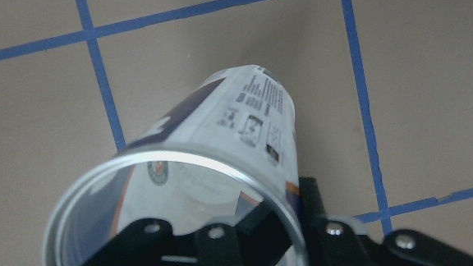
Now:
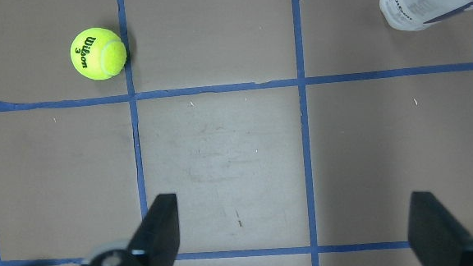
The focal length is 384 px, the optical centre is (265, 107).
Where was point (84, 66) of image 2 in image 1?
out of view
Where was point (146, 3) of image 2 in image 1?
out of view
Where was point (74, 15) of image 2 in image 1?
out of view
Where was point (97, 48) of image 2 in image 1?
out of view
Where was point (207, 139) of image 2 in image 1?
out of view
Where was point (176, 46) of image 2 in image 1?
out of view
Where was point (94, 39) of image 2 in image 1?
out of view
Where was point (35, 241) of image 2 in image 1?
out of view
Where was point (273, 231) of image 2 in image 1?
out of view
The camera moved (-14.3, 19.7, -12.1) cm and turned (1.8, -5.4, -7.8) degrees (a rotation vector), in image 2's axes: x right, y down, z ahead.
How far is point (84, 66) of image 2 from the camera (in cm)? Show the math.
Match in image 1: out of view, so can't triangulate
Depth by eye ≈ 48.5 cm
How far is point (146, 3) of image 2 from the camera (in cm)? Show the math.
Match in image 1: out of view, so can't triangulate
Depth by eye ≈ 53.2 cm
